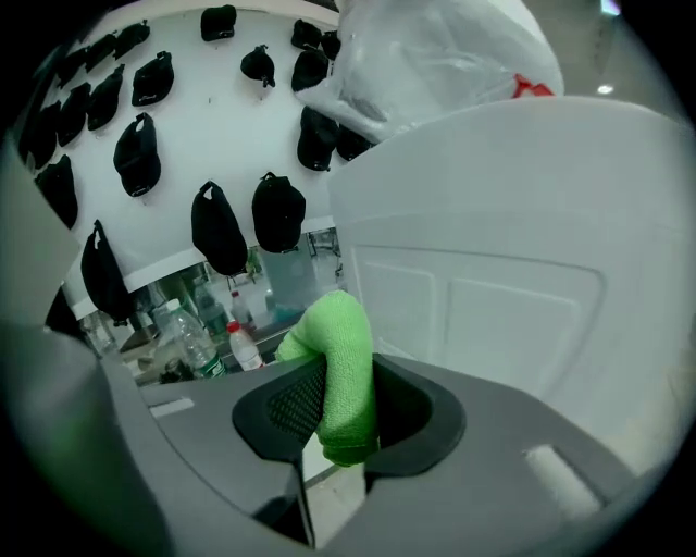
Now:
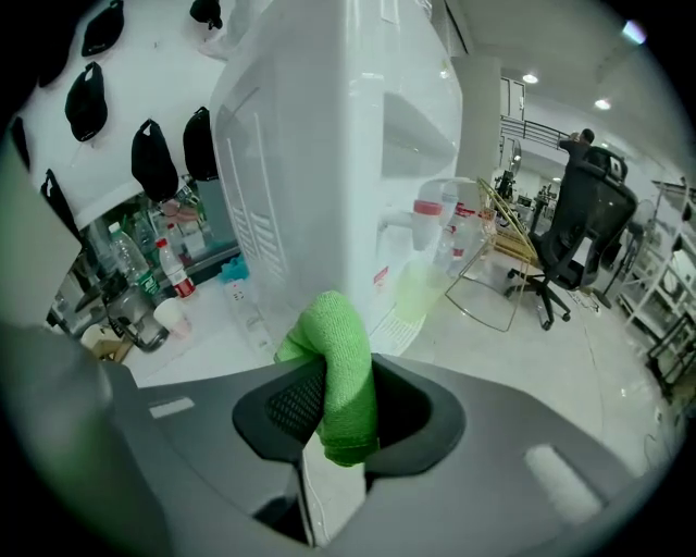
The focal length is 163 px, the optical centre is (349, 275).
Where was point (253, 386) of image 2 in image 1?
on the gripper
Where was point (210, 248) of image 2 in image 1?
[275, 319]
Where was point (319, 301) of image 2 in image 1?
moved
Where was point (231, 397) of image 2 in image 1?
on the gripper
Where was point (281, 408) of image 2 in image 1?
on the gripper
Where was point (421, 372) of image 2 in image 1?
on the gripper
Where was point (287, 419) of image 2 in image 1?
on the gripper
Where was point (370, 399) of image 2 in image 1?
on the gripper
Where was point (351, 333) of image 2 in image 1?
moved
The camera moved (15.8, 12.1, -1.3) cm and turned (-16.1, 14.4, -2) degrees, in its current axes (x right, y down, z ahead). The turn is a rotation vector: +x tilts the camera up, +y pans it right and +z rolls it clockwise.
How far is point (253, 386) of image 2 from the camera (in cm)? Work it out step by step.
Match in image 1: it moves with the camera, so can't triangulate
Estimated depth ≈ 5.7 cm
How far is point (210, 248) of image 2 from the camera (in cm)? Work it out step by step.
Match in image 1: (275, 319)
Lens distortion: too large to triangulate
Estimated depth ≈ 62.9 cm
